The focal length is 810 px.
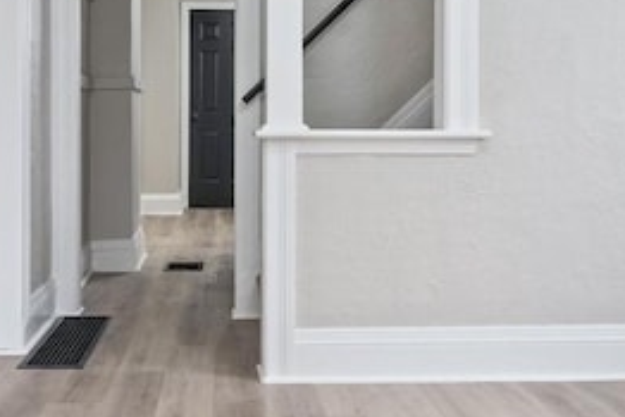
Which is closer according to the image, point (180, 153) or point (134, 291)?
point (134, 291)

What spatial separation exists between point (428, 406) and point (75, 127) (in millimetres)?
1912

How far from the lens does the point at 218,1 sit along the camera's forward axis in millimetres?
7469

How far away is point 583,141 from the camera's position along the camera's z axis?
285 cm

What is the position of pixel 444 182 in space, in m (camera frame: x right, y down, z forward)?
(0.44, -0.10, 2.80)

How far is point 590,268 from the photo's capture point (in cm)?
288

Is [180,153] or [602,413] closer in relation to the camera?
[602,413]

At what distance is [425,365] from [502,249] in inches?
18.6

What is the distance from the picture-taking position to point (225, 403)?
255cm

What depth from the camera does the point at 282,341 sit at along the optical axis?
2761mm

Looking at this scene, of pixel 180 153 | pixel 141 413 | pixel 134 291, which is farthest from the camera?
pixel 180 153

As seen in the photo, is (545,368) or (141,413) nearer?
(141,413)

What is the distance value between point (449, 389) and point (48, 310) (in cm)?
172

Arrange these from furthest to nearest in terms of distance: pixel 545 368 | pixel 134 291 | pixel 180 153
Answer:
pixel 180 153, pixel 134 291, pixel 545 368

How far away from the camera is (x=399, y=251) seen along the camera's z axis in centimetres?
281

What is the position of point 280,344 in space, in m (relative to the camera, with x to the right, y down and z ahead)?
(-0.12, 0.45, 2.76)

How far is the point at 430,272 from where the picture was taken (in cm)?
283

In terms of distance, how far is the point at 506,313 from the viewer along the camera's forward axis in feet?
9.42

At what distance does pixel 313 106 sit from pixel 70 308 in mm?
1423

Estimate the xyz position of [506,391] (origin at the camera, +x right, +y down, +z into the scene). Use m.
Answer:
(0.61, 0.58, 2.75)

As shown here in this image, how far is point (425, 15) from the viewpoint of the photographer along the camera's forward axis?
329 centimetres

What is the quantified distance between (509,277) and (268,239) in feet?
2.73

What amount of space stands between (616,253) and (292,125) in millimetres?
1190
